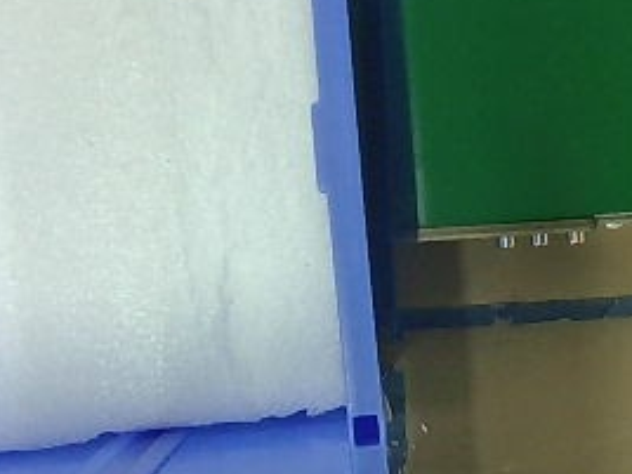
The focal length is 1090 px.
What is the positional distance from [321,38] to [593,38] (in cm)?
12.5

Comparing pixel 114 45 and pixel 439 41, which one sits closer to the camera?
pixel 439 41

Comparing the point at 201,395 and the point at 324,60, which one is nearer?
the point at 324,60

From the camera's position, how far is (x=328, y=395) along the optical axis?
0.469 meters

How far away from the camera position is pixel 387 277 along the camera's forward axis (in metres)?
0.500

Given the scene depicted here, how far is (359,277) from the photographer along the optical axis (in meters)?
0.363

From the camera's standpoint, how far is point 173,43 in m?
0.472

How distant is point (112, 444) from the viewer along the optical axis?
46.3cm

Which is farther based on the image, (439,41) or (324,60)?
(439,41)

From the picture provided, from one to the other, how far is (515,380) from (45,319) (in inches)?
8.11

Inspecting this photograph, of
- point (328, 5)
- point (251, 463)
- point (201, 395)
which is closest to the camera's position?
point (328, 5)

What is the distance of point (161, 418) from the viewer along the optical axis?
0.472 m

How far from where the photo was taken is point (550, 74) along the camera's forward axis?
1.398 ft

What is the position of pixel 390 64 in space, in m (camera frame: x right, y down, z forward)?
(0.030, -0.069, 0.437)

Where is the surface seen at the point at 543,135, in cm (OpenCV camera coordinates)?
(9.0, -4.0, 42.6)

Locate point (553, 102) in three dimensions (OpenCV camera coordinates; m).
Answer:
(0.093, -0.053, 0.426)

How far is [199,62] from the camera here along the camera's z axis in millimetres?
472

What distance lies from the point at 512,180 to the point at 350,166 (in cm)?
9.2

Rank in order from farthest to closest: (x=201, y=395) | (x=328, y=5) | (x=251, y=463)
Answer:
1. (x=201, y=395)
2. (x=251, y=463)
3. (x=328, y=5)

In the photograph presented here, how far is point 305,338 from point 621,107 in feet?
0.536

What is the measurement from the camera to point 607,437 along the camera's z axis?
0.497m

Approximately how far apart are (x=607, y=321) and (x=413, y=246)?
0.097m

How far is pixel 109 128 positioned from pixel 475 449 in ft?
0.704
